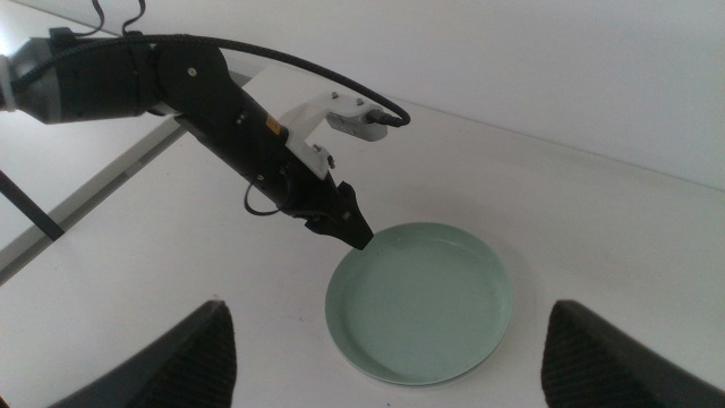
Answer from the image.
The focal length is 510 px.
Query: Quick one: lateral offset from the jaws to the mint green bowl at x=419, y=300?
1) left: 5.2 centimeters
2) right: 5.2 centimeters
Result: 2)
Query: How much more must the gripper move forward for its fingers to be level with the mint green bowl?
1) 103.8 centimeters
2) 60.8 centimeters
3) 35.6 centimeters
Result: 3)
